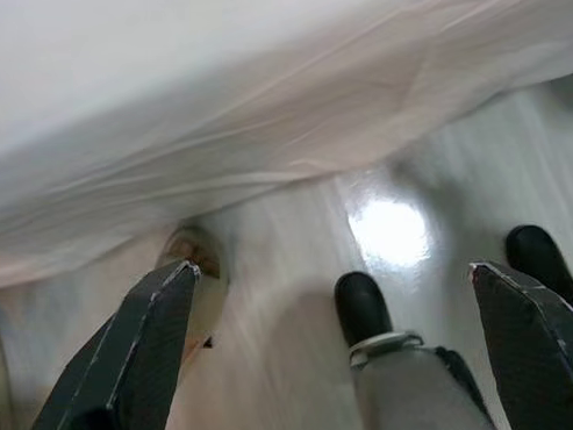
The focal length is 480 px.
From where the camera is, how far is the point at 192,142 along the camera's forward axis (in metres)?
0.317

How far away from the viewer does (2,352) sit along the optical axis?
28.55 inches

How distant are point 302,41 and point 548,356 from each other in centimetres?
22.0

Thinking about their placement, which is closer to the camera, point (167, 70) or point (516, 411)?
point (516, 411)

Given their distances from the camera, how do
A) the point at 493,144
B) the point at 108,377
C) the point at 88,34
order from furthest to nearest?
the point at 493,144, the point at 88,34, the point at 108,377

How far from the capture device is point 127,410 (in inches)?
2.85

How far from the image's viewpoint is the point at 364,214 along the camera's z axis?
670mm

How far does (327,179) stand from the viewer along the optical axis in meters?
0.674

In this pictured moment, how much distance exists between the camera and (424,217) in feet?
2.181

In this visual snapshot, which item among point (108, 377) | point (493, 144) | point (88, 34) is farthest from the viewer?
point (493, 144)

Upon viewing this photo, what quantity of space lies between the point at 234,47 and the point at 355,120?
6.48 inches

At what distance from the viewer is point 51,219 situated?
36.5cm

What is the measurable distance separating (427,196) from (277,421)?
378mm

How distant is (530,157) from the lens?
654 millimetres

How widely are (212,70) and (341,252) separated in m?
0.452

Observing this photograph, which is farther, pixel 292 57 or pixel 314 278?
pixel 314 278

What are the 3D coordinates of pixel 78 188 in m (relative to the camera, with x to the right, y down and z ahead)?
(-0.142, -0.018, 0.329)

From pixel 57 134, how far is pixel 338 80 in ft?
0.573

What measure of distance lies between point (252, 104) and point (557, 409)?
0.835ft

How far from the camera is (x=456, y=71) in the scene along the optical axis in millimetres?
372

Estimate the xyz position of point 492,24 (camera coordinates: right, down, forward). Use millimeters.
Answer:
(139, -129, 313)

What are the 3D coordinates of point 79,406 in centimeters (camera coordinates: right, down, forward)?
(-2.8, 2.6, 6.6)

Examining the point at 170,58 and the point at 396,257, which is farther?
the point at 396,257
